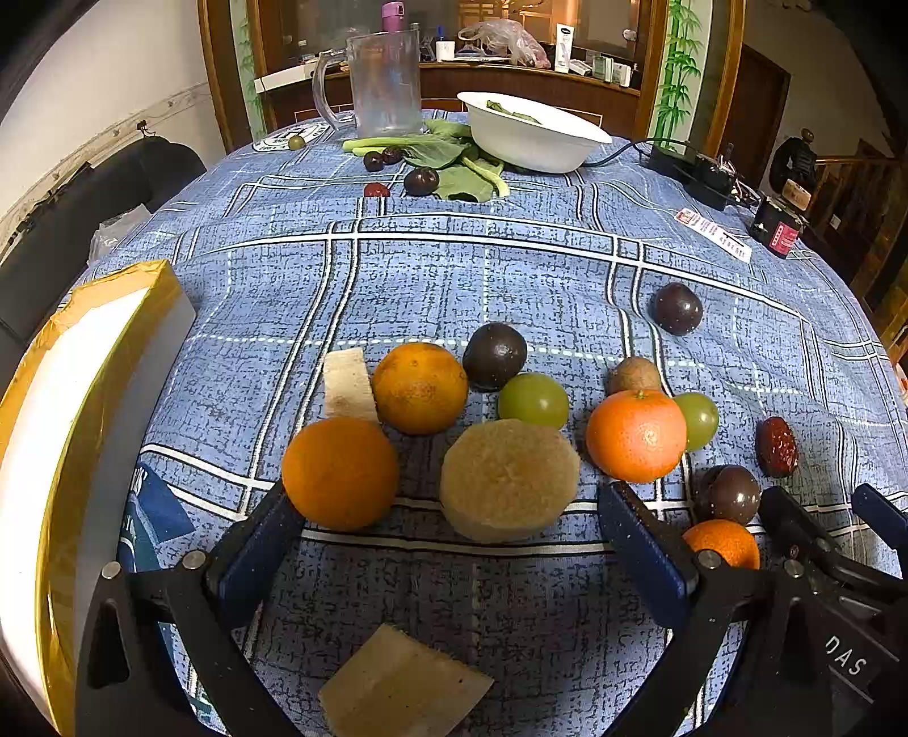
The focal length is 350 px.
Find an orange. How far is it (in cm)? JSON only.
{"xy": [339, 469], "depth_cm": 8.6}
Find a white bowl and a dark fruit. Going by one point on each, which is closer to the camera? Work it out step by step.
White bowl: pixel (556, 147), depth ≈ 23.4 cm
Dark fruit: pixel (496, 349), depth ≈ 12.2 cm
Comparison: 12.2 < 23.4
Closer to the camera: dark fruit
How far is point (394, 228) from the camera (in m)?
0.173
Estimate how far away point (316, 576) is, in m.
0.093
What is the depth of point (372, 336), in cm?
15.2
